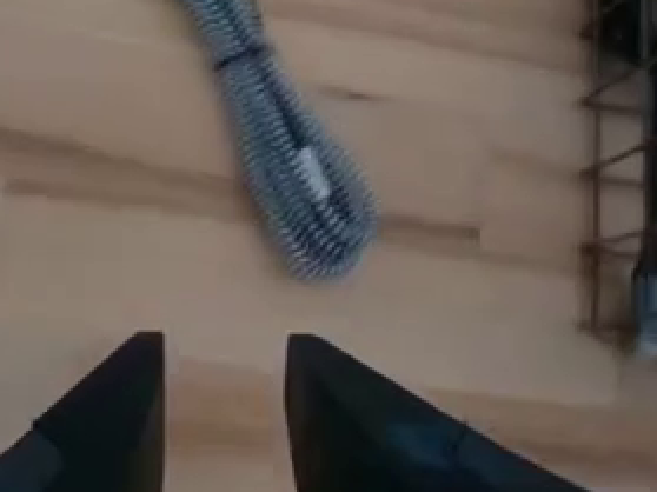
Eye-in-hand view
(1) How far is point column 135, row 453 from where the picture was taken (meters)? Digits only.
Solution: 0.070
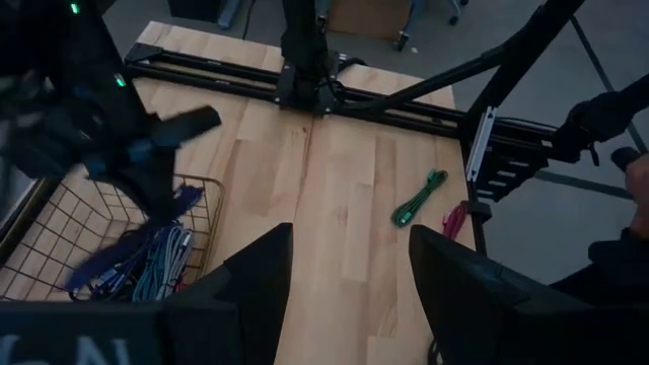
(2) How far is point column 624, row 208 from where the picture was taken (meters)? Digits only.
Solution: 2.010
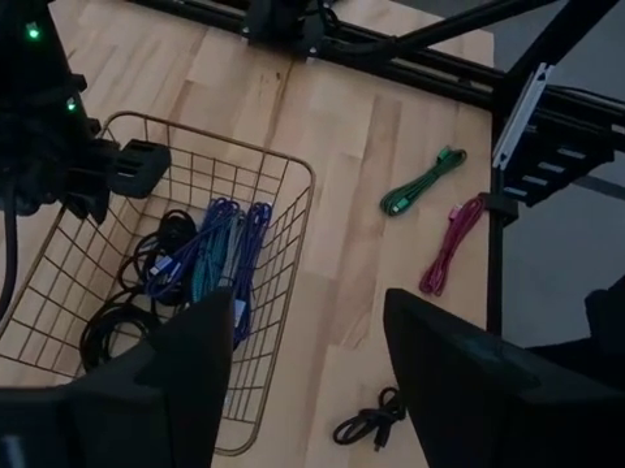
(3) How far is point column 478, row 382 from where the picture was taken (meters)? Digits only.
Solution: 0.069
